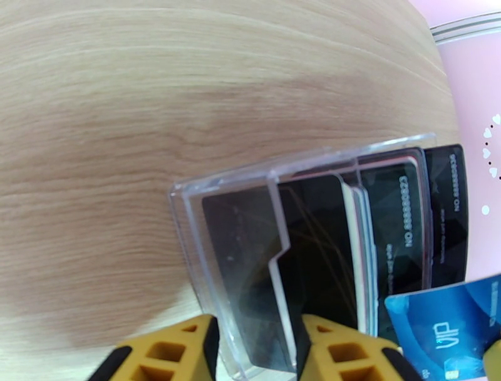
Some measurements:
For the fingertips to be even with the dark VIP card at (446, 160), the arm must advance three centimetres.
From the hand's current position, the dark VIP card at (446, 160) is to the right.
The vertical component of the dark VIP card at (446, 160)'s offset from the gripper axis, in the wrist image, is five centimetres up.
